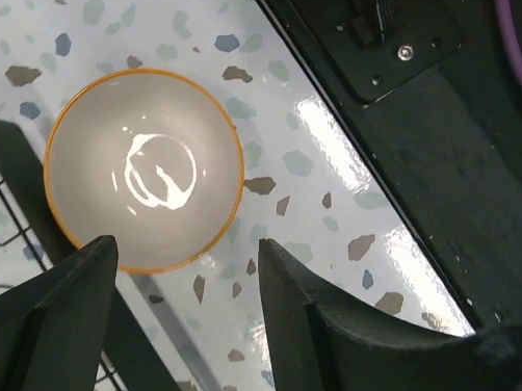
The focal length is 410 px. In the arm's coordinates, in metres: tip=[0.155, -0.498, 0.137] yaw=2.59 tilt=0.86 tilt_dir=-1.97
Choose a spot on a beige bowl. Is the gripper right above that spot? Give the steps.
Beige bowl: pixel (144, 168)
Spot straight below the gripper: (223, 221)
Error right in the image ≈ -0.056 m
Error up in the image ≈ 0.032 m
Image right, in the arm's axes = (cos(yaw), sin(yaw)) = (cos(2.59), sin(2.59)) = (-0.852, 0.524)
Image up, in the arm's axes = (-sin(yaw), cos(yaw)) = (-0.524, -0.852)
Move = error right · image right + error up · image up = -0.056 · (-0.852, 0.524) + 0.032 · (-0.524, -0.852) = (0.031, -0.057) m
Target = tip + move = (0.155, -0.498) + (0.031, -0.057) = (0.186, -0.555) m
Distance to move = √(0.031² + (-0.057)²) = 0.065 m
Lined up (within 0.02 m)? 0.065 ≥ 0.02, so no
